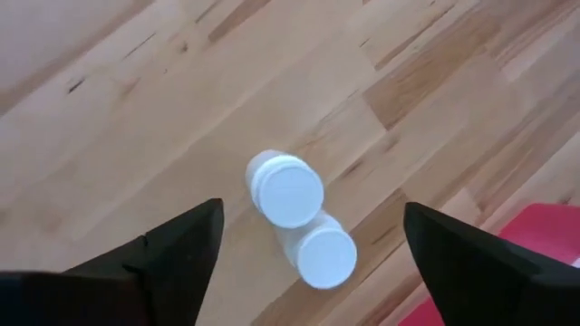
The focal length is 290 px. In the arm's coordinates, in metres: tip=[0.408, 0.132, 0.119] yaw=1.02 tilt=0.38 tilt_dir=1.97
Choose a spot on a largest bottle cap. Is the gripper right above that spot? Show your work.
Largest bottle cap: at (285, 184)
Where the gripper would land: (291, 198)
Offset right in the image ≈ -0.003 m
Offset up in the image ≈ 0.007 m
Image right, in the arm's axes = (cos(yaw), sin(yaw)) = (cos(1.02), sin(1.02)) = (0.523, 0.852)
Image up, in the arm's axes = (-sin(yaw), cos(yaw)) = (-0.852, 0.523)
Move = offset right × image right + offset up × image up = -0.003 × (0.523, 0.852) + 0.007 × (-0.852, 0.523) = (-0.008, 0.001) m
New position = tip + move = (0.408, 0.132) + (-0.008, 0.001) = (0.400, 0.133) m
Length of the move = √((-0.008)² + 0.001²) = 0.008 m
Lined up (within 0.02 m)? 0.008 < 0.02, so yes
